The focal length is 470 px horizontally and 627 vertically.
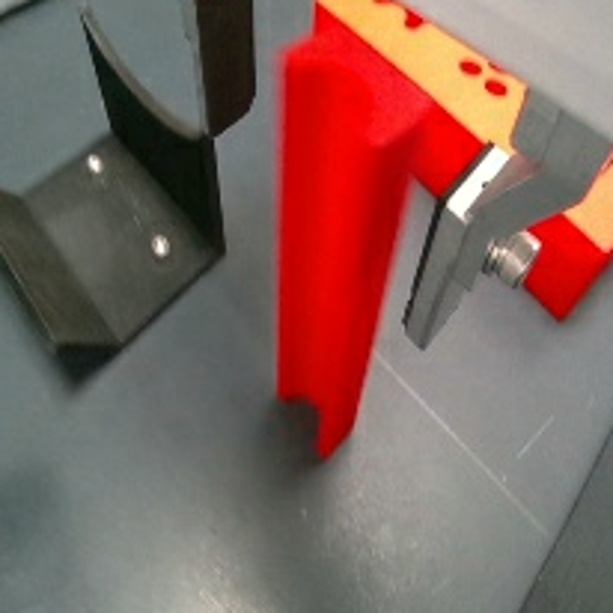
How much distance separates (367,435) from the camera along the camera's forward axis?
242 mm

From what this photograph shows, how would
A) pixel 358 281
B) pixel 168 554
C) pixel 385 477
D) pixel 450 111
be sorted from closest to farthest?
pixel 358 281 → pixel 168 554 → pixel 385 477 → pixel 450 111

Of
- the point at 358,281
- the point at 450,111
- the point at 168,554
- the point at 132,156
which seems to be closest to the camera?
the point at 358,281

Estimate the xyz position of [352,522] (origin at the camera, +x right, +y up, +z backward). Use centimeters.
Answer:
(2.2, -7.6, -22.2)

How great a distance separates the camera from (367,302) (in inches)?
6.24

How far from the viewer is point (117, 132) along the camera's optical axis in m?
0.316

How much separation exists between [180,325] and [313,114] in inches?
6.24

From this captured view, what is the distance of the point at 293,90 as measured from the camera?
130 millimetres

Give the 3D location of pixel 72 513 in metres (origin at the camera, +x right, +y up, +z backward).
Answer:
(-0.111, -0.074, -0.216)

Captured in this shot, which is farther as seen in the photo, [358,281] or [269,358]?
[269,358]

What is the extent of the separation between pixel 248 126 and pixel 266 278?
108 mm

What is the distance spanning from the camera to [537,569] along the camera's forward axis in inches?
8.57

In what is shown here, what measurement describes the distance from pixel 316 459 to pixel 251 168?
0.535ft

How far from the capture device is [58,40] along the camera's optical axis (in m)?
0.380

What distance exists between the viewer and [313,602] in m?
0.206

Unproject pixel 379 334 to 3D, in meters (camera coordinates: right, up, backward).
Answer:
(0.041, -0.012, -0.269)

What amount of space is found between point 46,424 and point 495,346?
24.6cm

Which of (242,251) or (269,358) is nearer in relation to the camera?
(269,358)

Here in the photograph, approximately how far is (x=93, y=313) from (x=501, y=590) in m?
0.228

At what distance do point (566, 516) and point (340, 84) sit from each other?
19.7 centimetres

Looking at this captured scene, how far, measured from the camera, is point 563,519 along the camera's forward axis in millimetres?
228

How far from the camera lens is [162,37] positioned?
388 millimetres

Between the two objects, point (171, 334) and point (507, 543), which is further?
point (171, 334)
